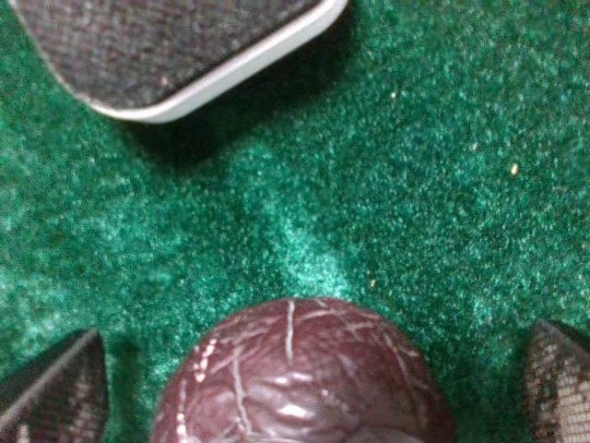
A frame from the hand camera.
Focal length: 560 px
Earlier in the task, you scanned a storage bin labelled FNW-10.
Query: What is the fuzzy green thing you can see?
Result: A carpet-like surface
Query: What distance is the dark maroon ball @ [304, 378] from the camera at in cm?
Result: 9.3 cm
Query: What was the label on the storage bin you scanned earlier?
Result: FNW-10
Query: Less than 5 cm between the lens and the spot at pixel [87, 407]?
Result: no
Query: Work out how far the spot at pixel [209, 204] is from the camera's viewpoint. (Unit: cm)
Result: 12.9 cm
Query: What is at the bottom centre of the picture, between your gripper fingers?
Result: It is a shiny, dark maroon ball-like object with pale lines on it.
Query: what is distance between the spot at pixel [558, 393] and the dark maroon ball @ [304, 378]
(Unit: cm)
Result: 4.6 cm
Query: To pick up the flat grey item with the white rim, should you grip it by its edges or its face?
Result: Edges
